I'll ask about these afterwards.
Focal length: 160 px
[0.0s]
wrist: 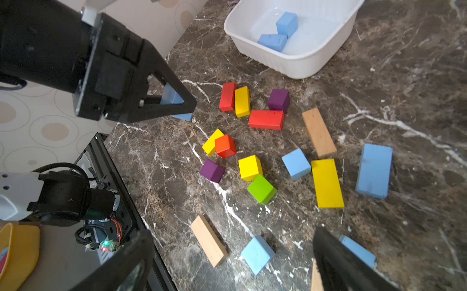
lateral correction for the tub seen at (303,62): right
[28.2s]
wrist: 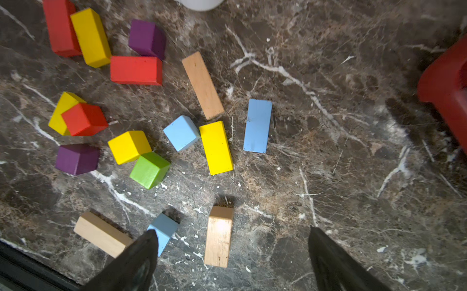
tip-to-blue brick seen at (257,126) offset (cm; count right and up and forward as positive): [+2.9, +1.7, +12.7]
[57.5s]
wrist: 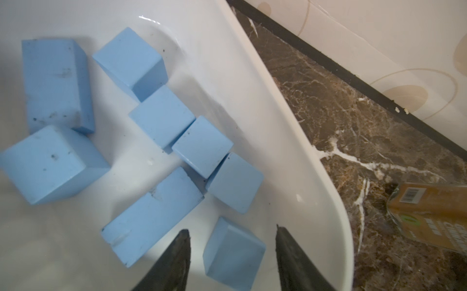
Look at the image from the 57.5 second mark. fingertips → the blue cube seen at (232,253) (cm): 1.5
